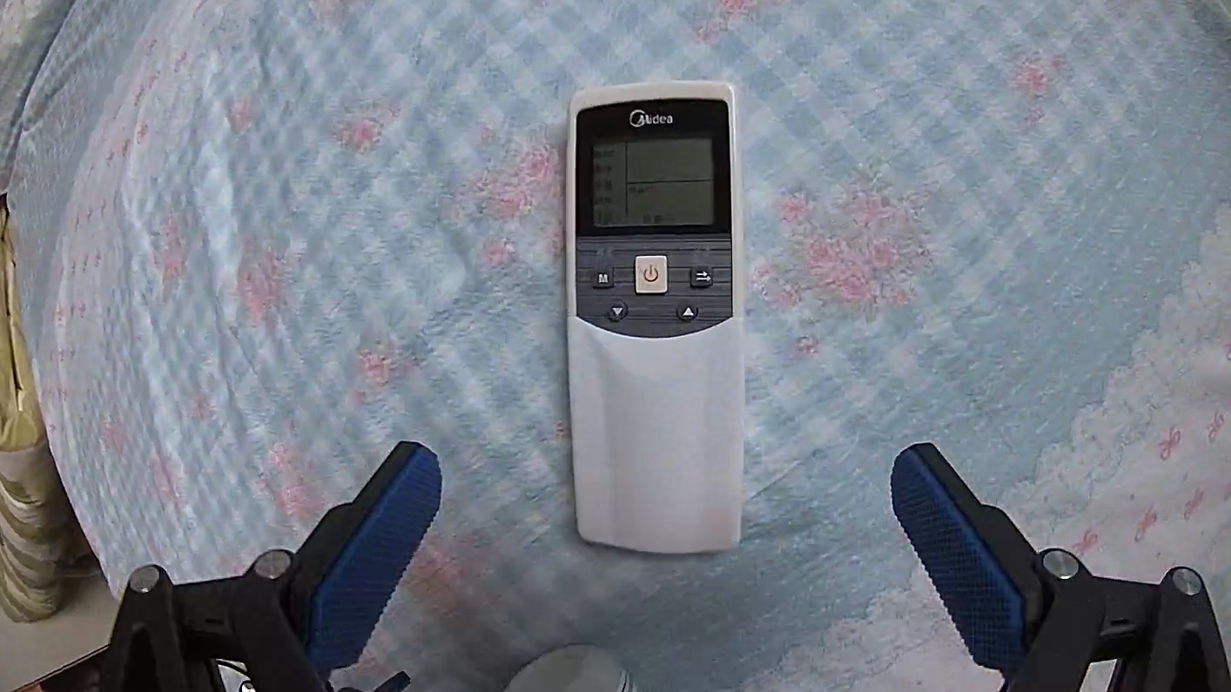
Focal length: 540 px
Operator: The white remote control @ [654, 202] — how wide is it in reality?
Robot: 0.055 m
